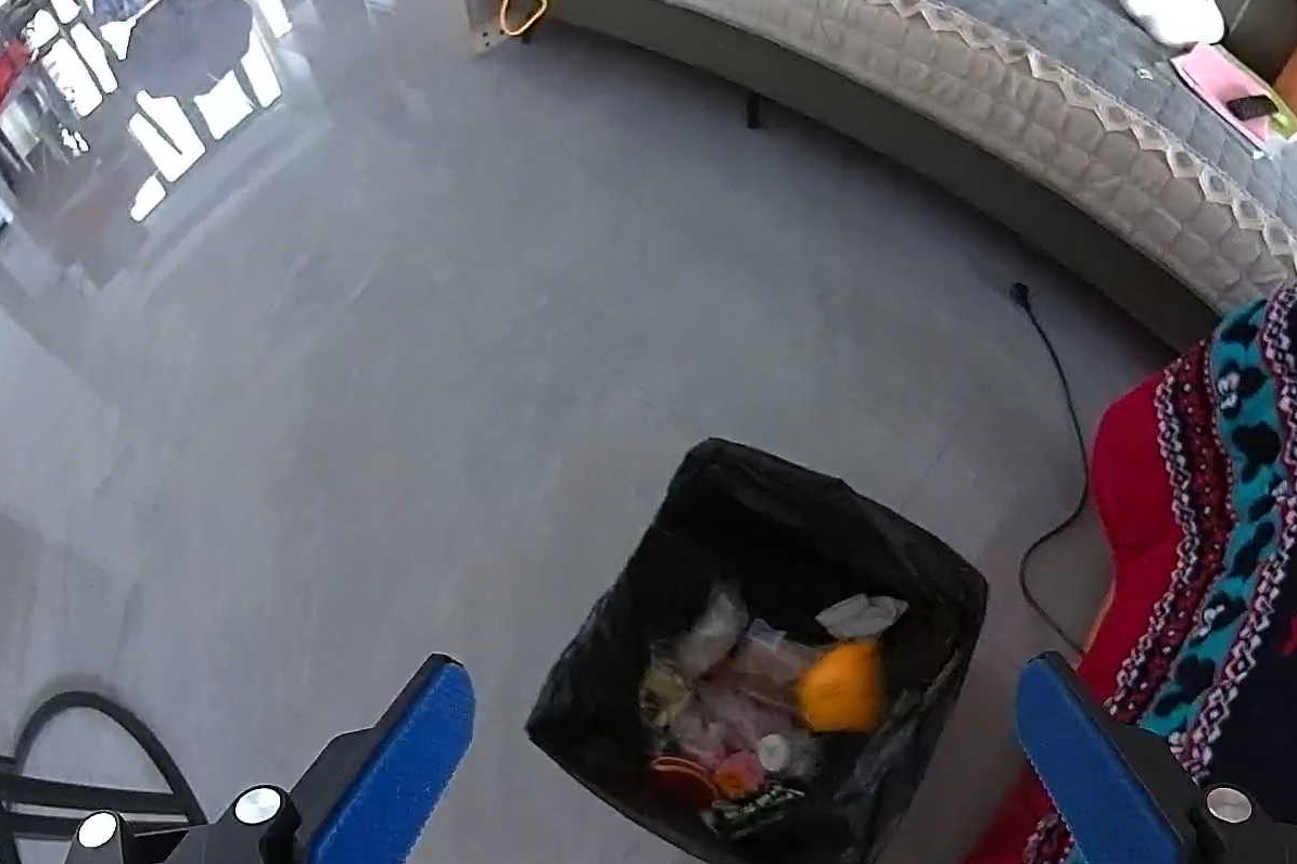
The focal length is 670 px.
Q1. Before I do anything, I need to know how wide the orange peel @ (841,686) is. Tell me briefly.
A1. The orange peel @ (841,686) is approximately 9.3 cm in width.

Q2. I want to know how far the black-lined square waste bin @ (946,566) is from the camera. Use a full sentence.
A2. By my estimate, the black-lined square waste bin @ (946,566) is 58.2 cm from the camera.

